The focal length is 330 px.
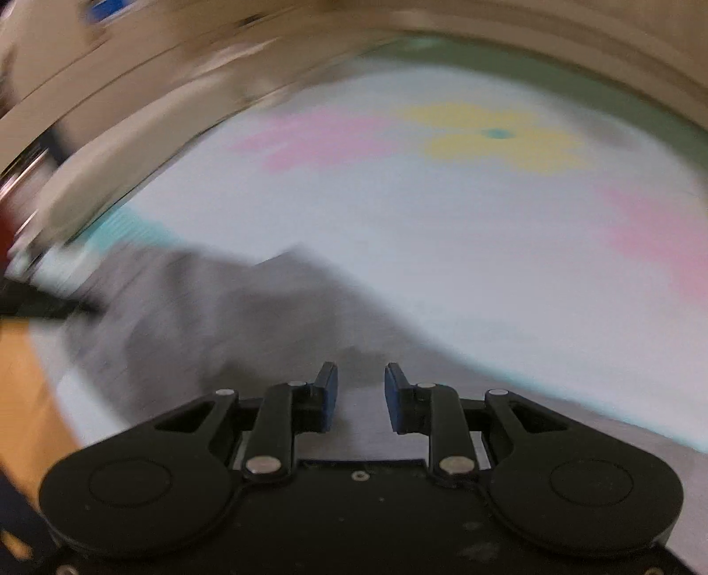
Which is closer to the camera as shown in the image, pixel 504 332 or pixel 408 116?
pixel 504 332

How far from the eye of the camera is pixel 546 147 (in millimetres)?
474

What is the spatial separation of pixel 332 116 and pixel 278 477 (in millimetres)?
635

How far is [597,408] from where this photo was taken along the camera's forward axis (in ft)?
0.777

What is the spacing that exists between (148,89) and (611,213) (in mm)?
1060

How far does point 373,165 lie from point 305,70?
473mm

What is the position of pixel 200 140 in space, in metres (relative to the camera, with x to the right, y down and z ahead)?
(-0.335, -0.320, 0.570)

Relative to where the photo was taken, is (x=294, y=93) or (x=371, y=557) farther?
(x=294, y=93)

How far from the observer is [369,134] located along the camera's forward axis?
20.25 inches

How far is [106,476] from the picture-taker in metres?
0.042

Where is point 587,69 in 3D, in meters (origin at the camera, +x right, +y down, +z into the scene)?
(0.706, -0.706, 0.660)

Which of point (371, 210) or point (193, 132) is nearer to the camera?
point (371, 210)

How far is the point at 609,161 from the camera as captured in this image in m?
0.446

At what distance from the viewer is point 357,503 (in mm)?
48

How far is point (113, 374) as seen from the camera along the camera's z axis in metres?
0.269

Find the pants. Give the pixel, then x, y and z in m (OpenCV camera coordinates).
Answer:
[213,319], at (-0.141, 0.023, 0.288)

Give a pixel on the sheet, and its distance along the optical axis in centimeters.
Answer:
(443, 243), 36.4 centimeters

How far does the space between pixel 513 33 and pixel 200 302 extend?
1.113 metres

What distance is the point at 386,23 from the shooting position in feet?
2.790
